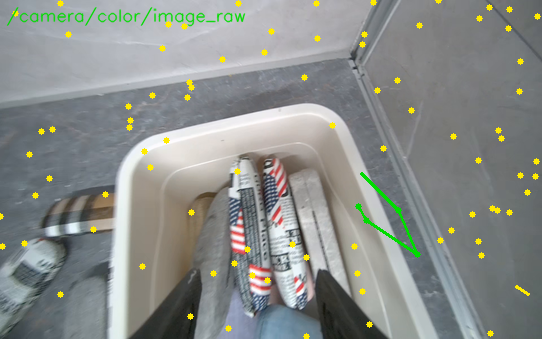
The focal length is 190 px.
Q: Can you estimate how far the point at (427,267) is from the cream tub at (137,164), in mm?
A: roughly 436 mm
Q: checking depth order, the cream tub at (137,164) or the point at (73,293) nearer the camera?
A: The cream tub at (137,164) is nearer.
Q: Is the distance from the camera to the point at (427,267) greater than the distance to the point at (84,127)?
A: No
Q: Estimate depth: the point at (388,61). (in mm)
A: Roughly 419 mm.
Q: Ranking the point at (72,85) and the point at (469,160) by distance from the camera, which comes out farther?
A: That's the point at (72,85).
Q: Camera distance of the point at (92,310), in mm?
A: 262 mm from the camera.
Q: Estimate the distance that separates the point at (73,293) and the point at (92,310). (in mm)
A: Just about 39 mm.
